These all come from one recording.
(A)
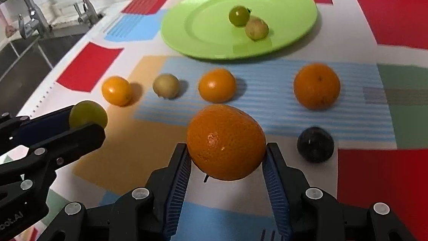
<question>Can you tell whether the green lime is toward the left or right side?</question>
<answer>left</answer>
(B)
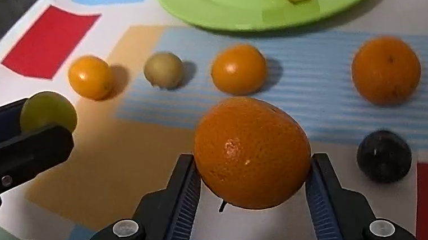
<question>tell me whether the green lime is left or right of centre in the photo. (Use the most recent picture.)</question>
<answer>left</answer>
